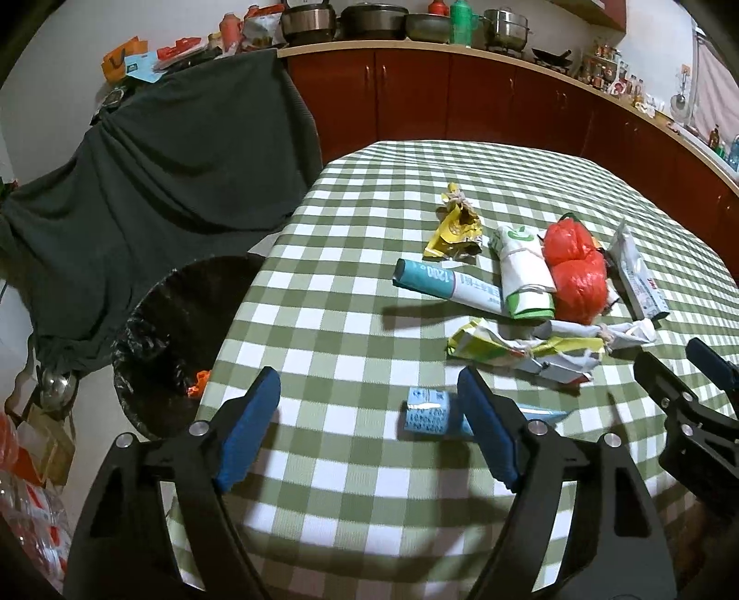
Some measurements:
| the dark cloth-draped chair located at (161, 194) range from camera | 96.6 cm |
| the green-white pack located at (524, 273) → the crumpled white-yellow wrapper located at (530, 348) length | 4.6 cm |
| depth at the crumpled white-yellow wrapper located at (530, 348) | 12.8 cm |
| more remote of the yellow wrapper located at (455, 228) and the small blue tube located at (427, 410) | The yellow wrapper |
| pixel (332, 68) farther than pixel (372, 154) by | 50.7 cm |
